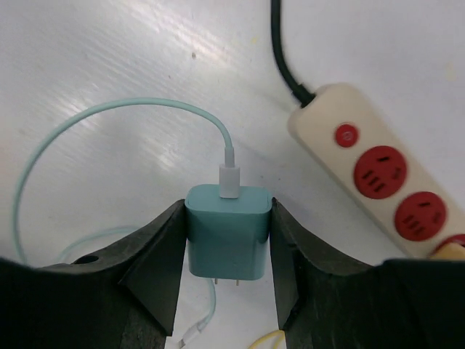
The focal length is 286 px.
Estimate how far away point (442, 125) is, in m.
0.210
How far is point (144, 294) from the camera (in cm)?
8.1
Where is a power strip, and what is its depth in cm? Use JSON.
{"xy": [378, 178], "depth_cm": 18.8}
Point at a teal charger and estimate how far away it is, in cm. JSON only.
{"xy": [228, 243], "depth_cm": 13.8}
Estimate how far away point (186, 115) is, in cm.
20.9
